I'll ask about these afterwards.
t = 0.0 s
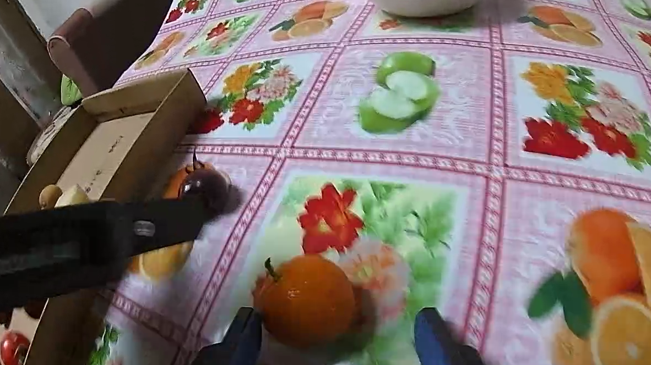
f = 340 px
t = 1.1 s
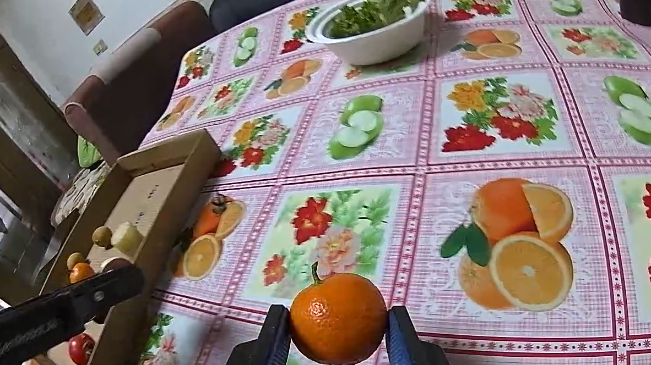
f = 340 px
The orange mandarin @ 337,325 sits 11.0 centimeters from the camera.
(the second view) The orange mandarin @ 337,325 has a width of 3.5 centimeters.
